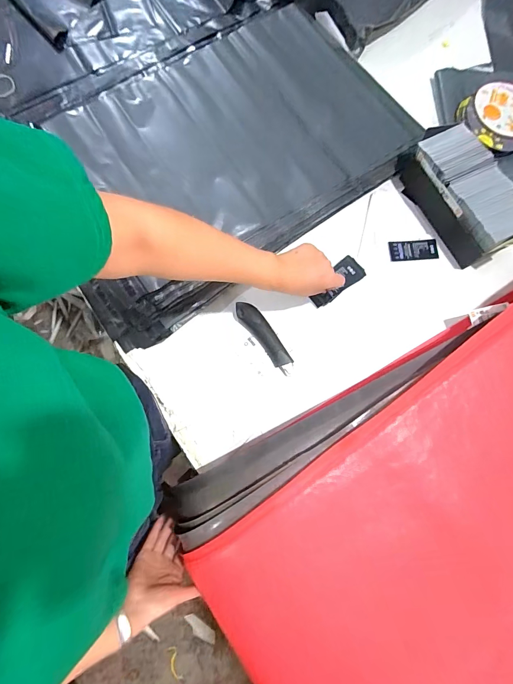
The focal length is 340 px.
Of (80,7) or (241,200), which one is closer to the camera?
(241,200)

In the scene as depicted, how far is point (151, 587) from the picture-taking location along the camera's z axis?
47.2 centimetres

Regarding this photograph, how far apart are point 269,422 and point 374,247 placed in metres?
0.366

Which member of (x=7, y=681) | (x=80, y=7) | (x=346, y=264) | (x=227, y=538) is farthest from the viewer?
(x=80, y=7)

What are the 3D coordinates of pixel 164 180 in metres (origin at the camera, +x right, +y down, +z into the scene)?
(-0.173, -0.302, 0.639)

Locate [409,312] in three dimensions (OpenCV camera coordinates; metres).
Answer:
(0.271, -0.053, 0.606)

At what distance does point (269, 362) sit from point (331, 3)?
728 millimetres

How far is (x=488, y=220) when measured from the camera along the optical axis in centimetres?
55.0

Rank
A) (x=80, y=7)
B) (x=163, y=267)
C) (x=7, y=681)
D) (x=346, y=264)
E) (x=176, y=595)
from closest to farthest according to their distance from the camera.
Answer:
1. (x=7, y=681)
2. (x=163, y=267)
3. (x=176, y=595)
4. (x=346, y=264)
5. (x=80, y=7)

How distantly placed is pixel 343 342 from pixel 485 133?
1.612 feet

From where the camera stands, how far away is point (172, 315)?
0.566 metres

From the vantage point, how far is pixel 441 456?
17.95 inches

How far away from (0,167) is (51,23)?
0.783m

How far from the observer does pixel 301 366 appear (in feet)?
1.905

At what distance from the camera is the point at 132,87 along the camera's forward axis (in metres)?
0.654

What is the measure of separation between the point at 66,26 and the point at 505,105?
892mm

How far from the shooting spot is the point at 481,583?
416mm

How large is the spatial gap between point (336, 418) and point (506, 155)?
613mm

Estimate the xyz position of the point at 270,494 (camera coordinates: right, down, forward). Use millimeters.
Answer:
(18, 198, 444)

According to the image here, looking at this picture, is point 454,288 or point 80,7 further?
point 80,7

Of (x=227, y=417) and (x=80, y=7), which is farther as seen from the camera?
(x=80, y=7)

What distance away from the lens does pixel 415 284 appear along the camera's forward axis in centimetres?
61.2

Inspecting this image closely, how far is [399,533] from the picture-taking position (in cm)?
44.0
